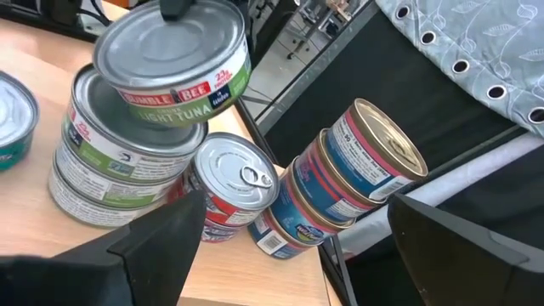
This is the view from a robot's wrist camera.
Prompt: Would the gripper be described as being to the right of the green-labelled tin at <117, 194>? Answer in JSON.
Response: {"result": true}

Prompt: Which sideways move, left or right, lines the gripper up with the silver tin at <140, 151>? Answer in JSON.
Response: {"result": "left"}

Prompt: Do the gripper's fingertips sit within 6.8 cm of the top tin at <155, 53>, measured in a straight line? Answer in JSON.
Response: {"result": false}

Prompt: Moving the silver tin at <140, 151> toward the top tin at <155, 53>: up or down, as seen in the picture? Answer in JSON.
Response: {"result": "up"}

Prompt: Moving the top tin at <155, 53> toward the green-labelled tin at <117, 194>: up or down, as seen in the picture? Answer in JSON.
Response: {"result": "down"}

